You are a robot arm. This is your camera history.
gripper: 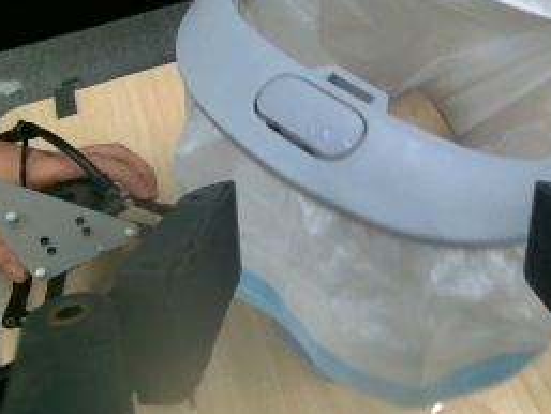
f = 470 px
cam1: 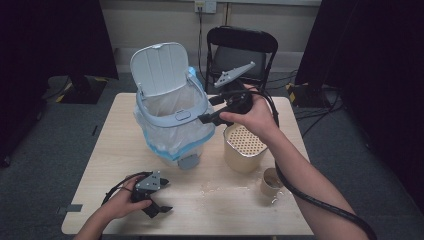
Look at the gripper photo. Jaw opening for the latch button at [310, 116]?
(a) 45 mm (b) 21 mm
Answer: (b)
